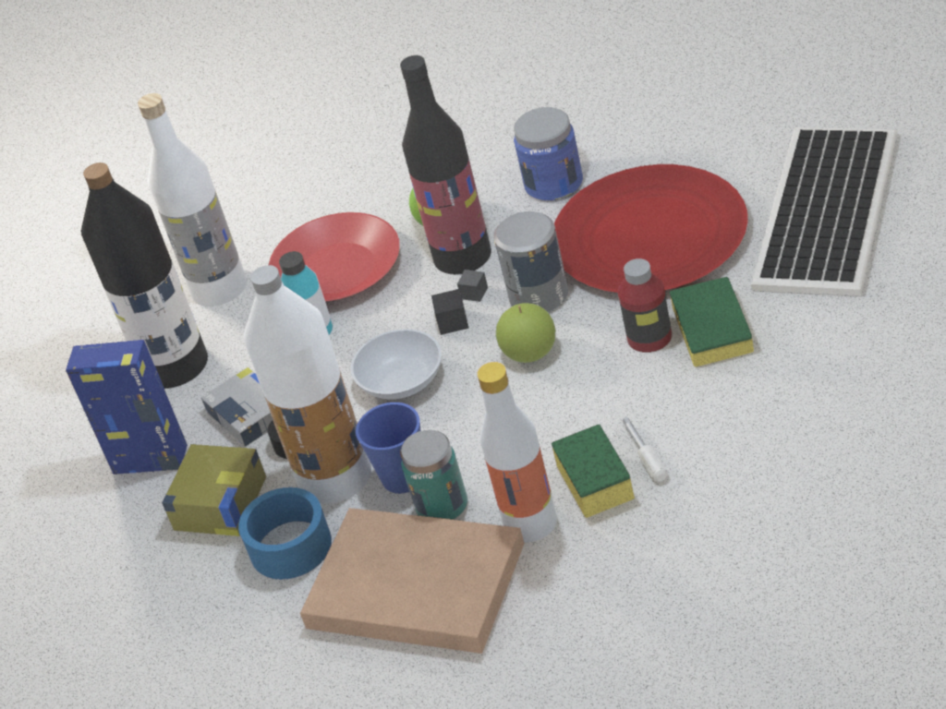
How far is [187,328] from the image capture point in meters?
2.477

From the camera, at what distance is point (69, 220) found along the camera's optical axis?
2.805m

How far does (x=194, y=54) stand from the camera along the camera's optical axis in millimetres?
3048

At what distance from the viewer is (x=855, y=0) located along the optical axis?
2823 millimetres

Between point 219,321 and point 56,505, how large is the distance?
0.334 meters

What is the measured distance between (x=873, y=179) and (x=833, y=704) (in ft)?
2.570

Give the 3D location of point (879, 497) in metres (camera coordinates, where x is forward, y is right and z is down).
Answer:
(2.163, 0.433, 0.152)

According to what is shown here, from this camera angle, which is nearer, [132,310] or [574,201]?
[132,310]

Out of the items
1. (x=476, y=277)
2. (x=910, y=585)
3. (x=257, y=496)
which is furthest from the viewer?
(x=476, y=277)

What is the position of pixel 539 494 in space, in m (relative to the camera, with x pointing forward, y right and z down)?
(2.172, 0.071, 0.149)

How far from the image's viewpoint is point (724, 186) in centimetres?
256.1

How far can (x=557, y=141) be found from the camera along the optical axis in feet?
8.431

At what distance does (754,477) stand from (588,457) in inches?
7.18

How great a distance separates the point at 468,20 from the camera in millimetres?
2972

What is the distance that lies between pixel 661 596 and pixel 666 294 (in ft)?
1.541

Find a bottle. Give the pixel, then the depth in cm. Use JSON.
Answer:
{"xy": [140, 278], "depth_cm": 239.2}

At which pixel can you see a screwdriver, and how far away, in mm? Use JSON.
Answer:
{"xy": [647, 454], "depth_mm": 2249}

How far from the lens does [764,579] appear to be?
2.112 metres

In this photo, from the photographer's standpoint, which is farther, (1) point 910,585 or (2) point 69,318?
(2) point 69,318
